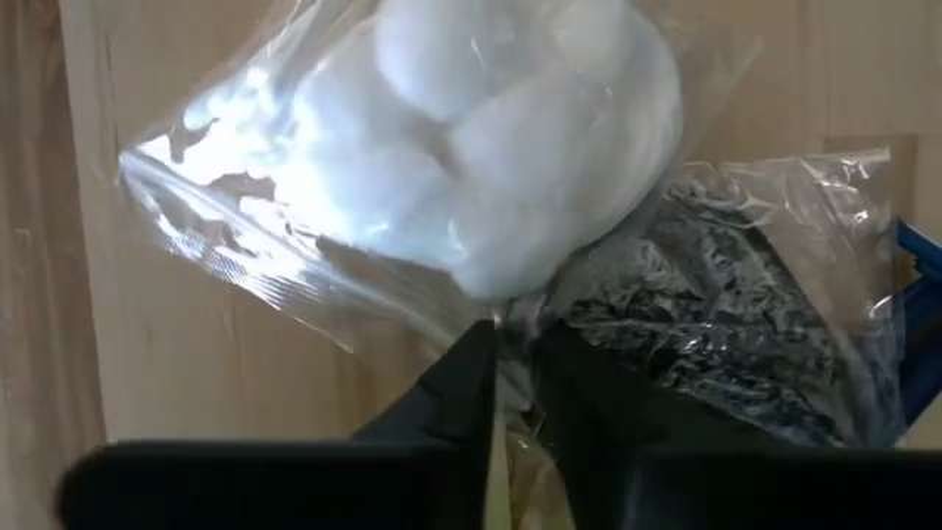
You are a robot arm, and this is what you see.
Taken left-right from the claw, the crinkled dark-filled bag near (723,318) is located 48 mm to the right.
